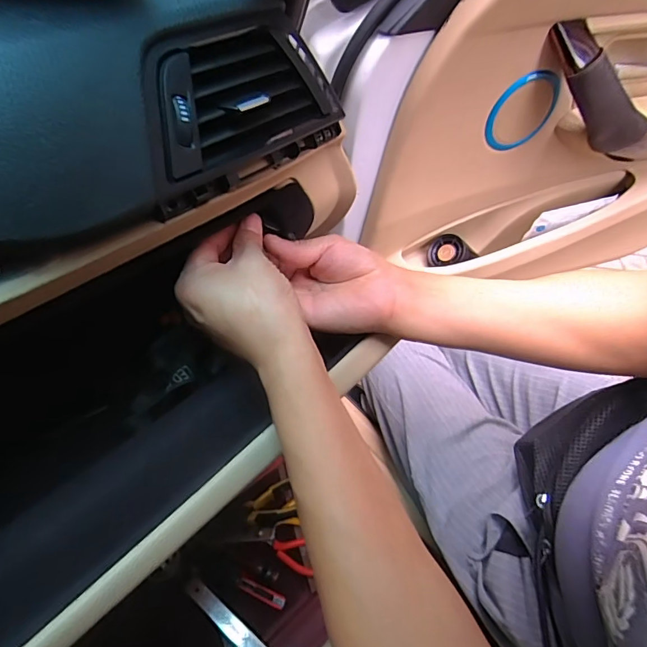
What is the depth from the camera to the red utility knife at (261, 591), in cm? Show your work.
Edges: (237, 580), (285, 606)
Actual size across the line of sight: about 7.3 cm
Apparent size = sqrt((285 - 237)^2 + (606 - 580)^2) = 55 px
Focal length: about 440 px
Distance from the camera = focal length * actual size / apparent size = 440 * 7.3 / 55 = 58.4 cm
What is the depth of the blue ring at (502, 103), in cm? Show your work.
Edges: (555, 72), (491, 149)
Actual size across the line of sight: about 14.2 cm
Apparent size = sqrt((555 - 491)^2 + (149 - 72)^2) = 100 px
Distance from the camera = focal length * actual size / apparent size = 440 * 14.2 / 100 = 62.5 cm
